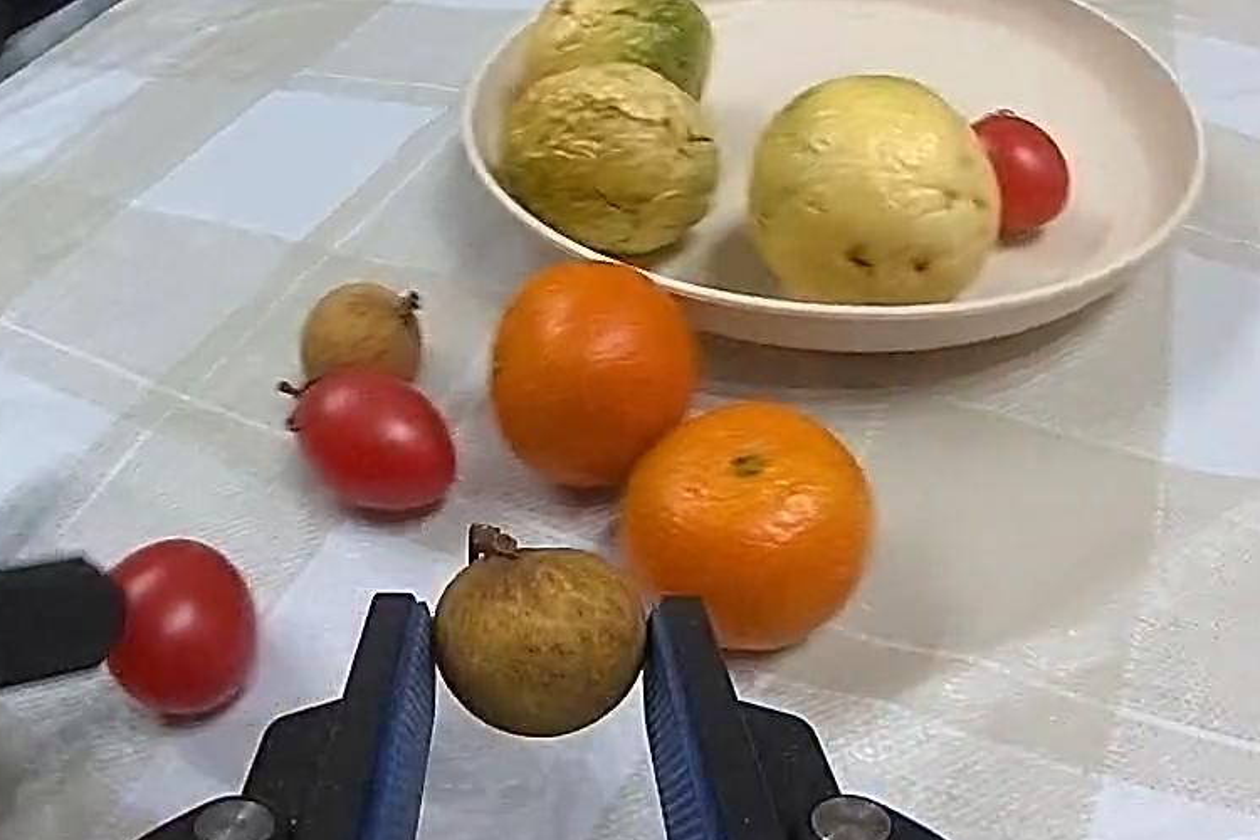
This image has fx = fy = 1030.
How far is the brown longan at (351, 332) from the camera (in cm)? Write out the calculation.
Real span: about 2.6 cm
Opposite edges: (299, 334), (422, 330)
Span in pixels = sqrt((422 - 299)^2 + (334 - 330)^2) = 123 px
Depth = focal length * real span / span in pixels = 1030 * 2.6 / 123 = 21.8 cm
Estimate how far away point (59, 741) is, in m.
0.172
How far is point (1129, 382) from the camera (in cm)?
19.6
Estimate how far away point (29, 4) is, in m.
0.703
